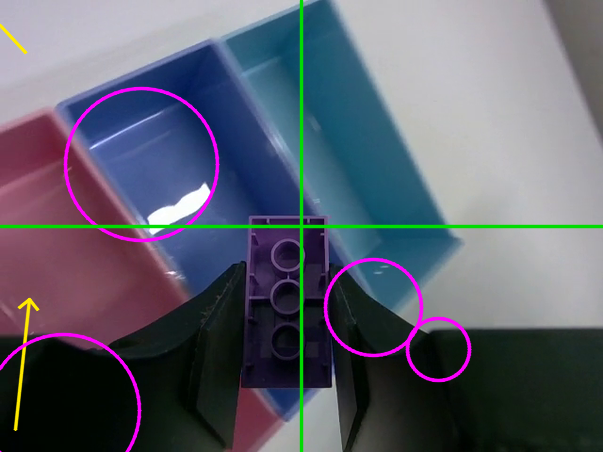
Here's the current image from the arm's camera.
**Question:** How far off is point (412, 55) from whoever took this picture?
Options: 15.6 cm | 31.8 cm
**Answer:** 31.8 cm

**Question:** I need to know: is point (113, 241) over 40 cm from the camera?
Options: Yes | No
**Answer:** No

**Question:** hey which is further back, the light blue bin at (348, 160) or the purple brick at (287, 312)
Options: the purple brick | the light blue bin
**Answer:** the light blue bin

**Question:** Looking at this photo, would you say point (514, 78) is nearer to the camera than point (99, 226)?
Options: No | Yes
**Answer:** No

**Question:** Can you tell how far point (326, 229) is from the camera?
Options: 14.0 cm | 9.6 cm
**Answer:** 14.0 cm

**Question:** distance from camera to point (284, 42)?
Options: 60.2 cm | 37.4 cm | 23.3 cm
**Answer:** 23.3 cm

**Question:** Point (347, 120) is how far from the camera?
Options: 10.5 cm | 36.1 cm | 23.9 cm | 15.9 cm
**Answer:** 23.9 cm

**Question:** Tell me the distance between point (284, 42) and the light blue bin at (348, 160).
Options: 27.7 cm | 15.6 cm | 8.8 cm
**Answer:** 8.8 cm

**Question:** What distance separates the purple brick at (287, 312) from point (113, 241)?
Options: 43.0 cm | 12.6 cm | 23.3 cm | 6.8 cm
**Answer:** 12.6 cm

